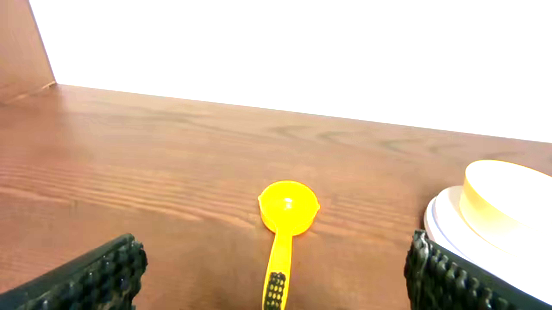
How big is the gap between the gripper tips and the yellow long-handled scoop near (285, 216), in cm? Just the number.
22.6

